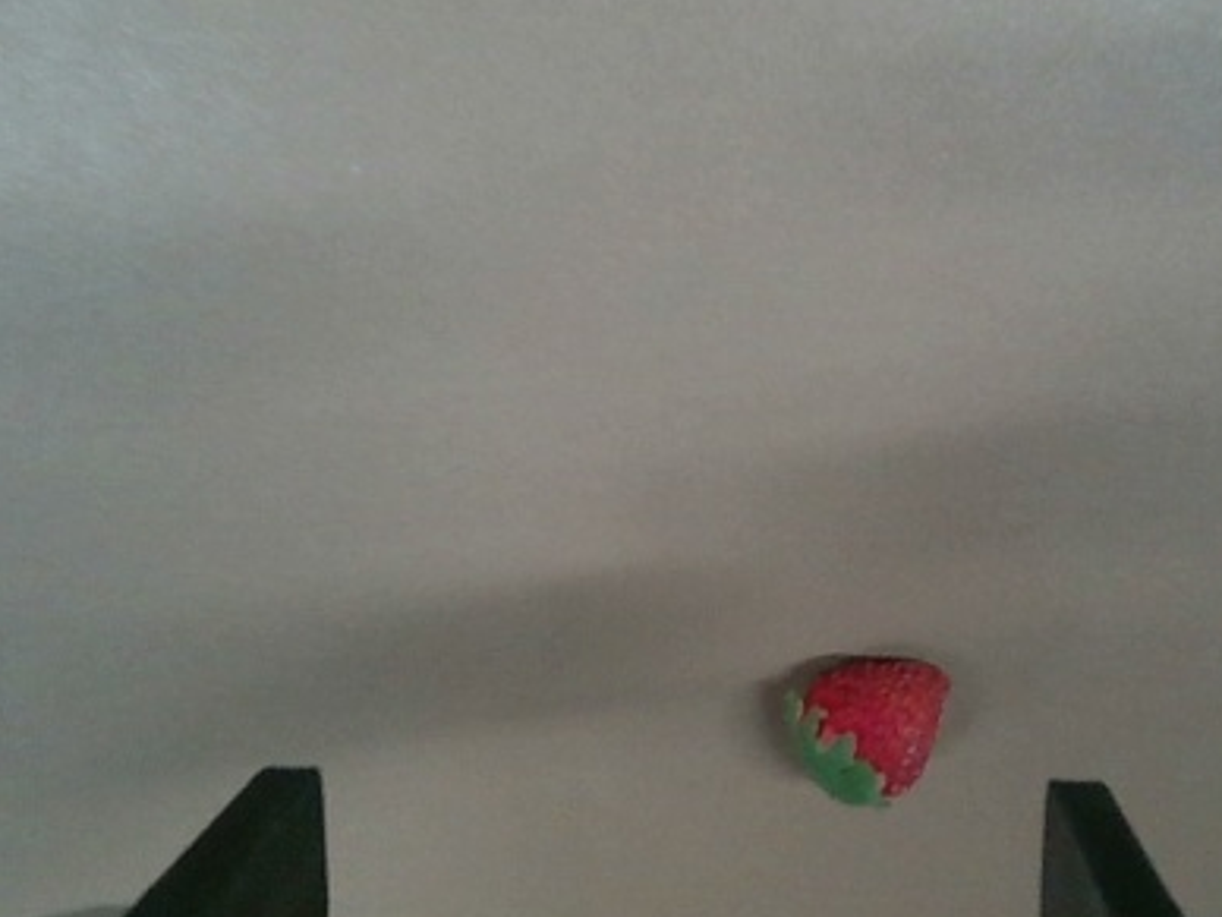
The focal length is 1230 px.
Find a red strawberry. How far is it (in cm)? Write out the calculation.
Location: (867, 716)
Endpoints: (839, 664), (916, 780)
Span in the image = sqrt((916 - 839)**2 + (780 - 664)**2) = 139 px
Real span ~ 2.9 cm
Distance from the camera = focal length * real span / span in the image = 1230 * 2.9 / 139 = 25.7 cm
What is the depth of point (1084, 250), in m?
0.260
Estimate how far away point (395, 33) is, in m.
0.239
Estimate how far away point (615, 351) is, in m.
0.258
